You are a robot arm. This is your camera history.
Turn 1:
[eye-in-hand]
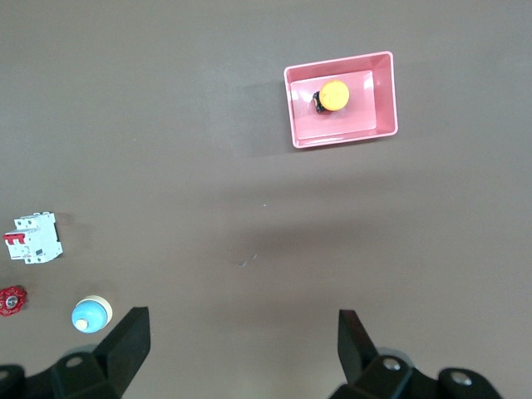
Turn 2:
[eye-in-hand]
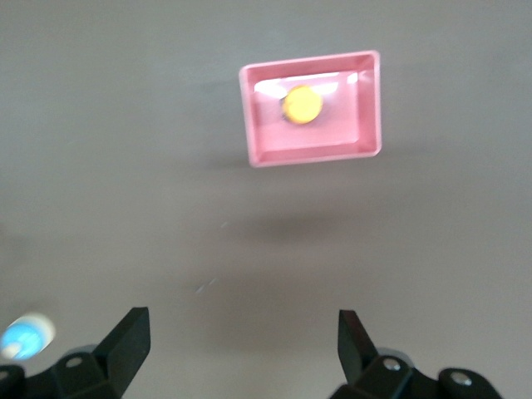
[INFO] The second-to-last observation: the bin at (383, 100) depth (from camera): 18 inches.
